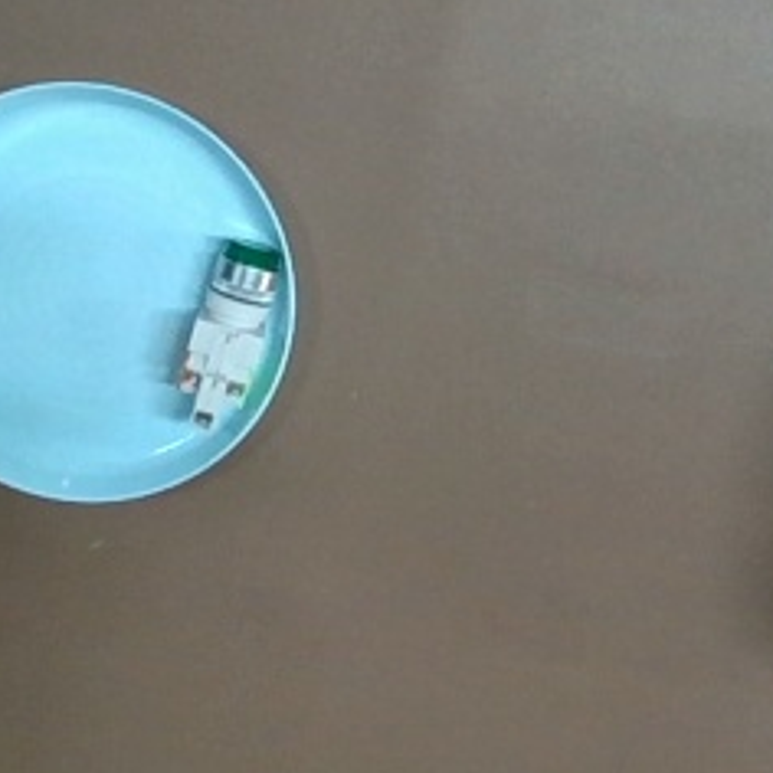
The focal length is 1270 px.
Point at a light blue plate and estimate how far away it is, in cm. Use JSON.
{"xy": [47, 234], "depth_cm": 55.7}
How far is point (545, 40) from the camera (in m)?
0.54
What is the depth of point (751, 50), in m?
0.54
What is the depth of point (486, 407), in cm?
57.9
